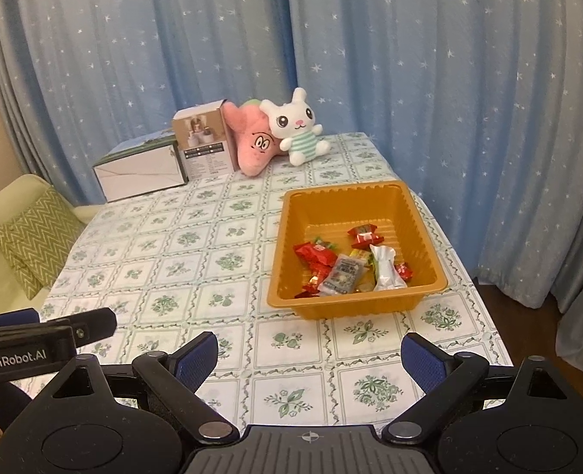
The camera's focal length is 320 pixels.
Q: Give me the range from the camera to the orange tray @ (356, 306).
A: It's 38.2 cm away.
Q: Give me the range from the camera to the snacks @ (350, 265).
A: It's 44.9 cm away.
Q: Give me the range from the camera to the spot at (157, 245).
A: It's 62.6 cm away.
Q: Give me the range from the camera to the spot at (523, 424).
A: It's 4.6 cm away.
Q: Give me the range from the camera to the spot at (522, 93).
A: It's 75.6 cm away.
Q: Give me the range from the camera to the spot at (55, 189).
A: It's 129.9 cm away.
